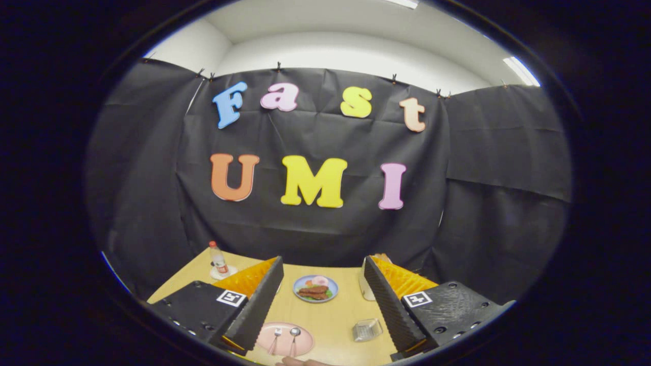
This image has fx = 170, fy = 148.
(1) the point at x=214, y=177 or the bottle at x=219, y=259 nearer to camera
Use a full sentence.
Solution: For the point at x=214, y=177 versus the bottle at x=219, y=259, closer to the camera is the bottle at x=219, y=259.
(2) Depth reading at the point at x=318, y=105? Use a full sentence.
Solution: Seen from the camera, the point at x=318, y=105 lies at a depth of 81.1cm.
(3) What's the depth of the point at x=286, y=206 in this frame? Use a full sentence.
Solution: The point at x=286, y=206 has a depth from the camera of 87.2cm.
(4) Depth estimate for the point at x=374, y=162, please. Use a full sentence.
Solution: From the viewpoint of this photo, the point at x=374, y=162 is 87.1cm away.
